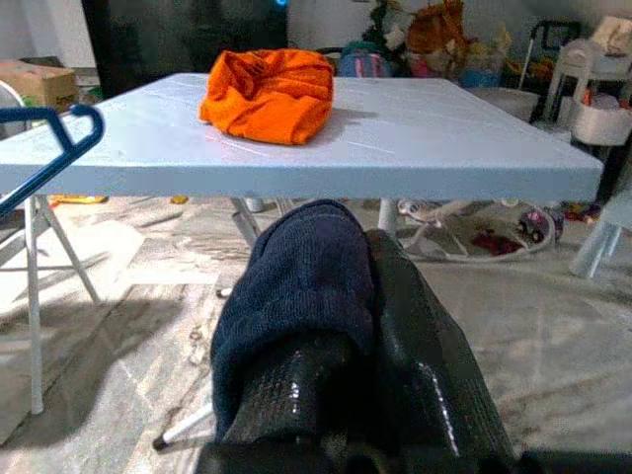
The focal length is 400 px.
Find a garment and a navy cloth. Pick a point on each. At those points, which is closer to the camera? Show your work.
Garment: pixel (271, 96), depth ~ 56.6 cm
Navy cloth: pixel (306, 280), depth ~ 6.5 cm
Depths: 6.5 < 56.6
Answer: navy cloth
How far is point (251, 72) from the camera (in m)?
0.585
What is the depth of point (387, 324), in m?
0.065
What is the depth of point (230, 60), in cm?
56.3
